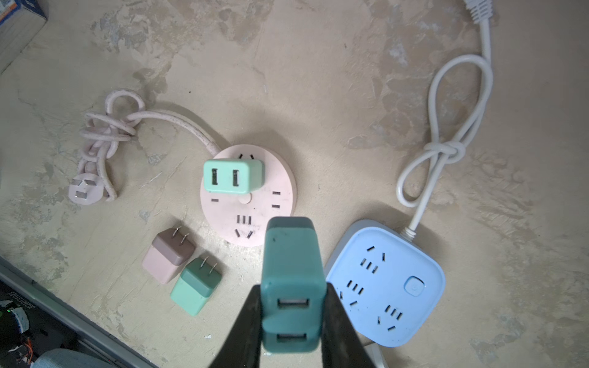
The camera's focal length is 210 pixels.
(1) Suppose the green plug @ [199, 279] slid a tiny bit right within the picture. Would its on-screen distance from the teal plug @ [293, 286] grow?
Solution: No
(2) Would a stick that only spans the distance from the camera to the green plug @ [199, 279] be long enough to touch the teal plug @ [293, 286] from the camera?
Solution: Yes
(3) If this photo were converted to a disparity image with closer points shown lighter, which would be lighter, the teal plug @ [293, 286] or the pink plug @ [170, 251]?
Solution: The teal plug
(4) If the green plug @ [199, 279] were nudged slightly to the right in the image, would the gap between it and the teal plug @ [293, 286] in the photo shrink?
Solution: Yes
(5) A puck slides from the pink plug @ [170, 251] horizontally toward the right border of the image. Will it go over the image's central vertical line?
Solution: Yes
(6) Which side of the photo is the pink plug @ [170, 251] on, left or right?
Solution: Left
